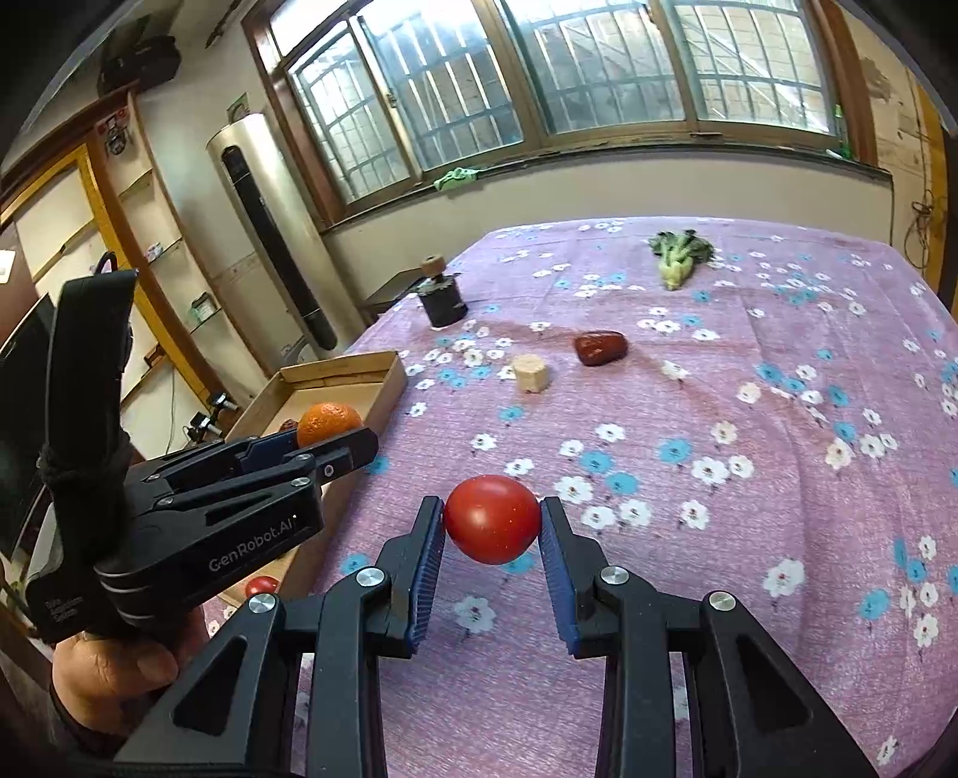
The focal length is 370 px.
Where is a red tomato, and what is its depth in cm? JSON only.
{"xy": [494, 517], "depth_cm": 10.6}
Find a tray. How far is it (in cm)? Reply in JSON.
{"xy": [344, 382], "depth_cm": 44.2}
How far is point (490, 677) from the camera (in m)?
0.164
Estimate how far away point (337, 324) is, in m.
1.954
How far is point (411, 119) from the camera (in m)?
1.381
